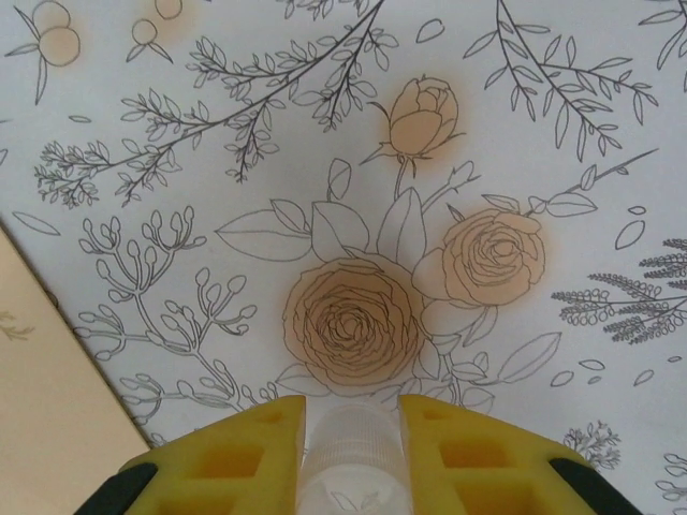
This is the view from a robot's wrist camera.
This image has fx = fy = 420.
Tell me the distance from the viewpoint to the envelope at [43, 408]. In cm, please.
It's 12.7 cm away.
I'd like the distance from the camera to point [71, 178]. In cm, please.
I'd estimate 11.2 cm.
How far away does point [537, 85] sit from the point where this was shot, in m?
Roughly 0.098 m.
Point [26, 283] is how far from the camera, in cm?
Looks like 11.8 cm.
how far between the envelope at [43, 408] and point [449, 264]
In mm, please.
About 129 mm apart.
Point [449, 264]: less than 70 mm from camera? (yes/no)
no
